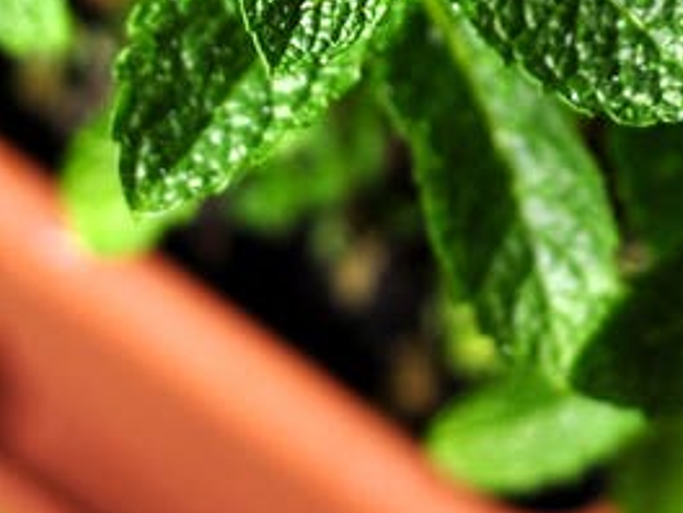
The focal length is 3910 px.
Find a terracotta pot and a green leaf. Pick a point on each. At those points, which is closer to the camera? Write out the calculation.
Terracotta pot: pixel (335, 488), depth ~ 59.0 cm
Green leaf: pixel (503, 193), depth ~ 50.0 cm
Comparison: 50.0 < 59.0
Closer to the camera: green leaf
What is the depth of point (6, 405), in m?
0.694
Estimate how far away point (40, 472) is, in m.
0.686
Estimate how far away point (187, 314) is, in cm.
59.4
